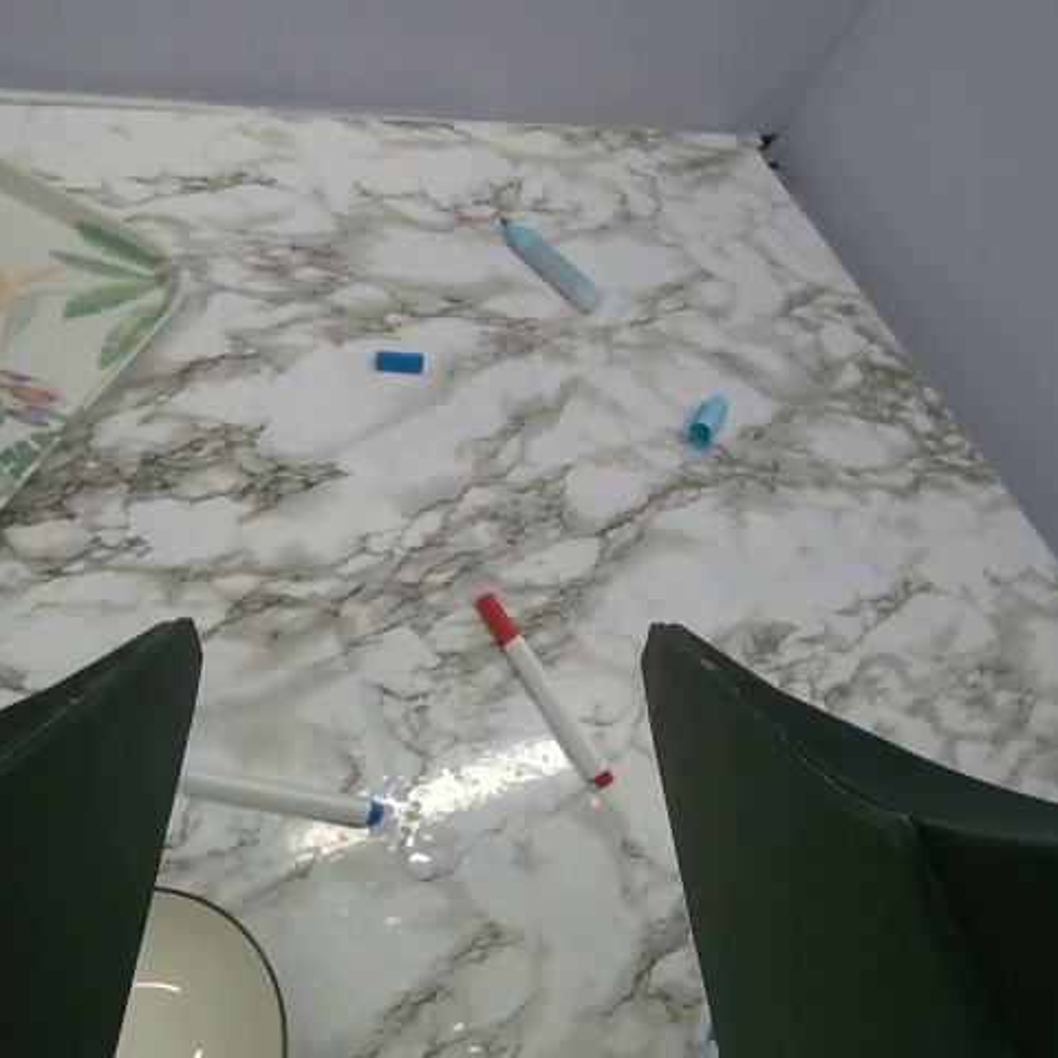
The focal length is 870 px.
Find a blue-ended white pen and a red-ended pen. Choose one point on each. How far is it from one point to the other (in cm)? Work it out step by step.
Blue-ended white pen: at (569, 281), depth ~ 66.0 cm
Red-ended pen: at (574, 739), depth ~ 47.1 cm
Gap across the image ~ 30.8 cm
Depth gap = 66.0 - 47.1 = 18.9 cm
Straight-line distance = sqrt(gap across the image**2 + depth gap**2) = sqrt(30.8**2 + 18.9**2) = 36.1 cm
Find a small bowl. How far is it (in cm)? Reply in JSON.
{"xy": [206, 1001], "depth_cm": 31.7}
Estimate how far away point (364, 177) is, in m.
0.656
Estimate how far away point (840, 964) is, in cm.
7.5
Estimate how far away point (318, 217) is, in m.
0.618
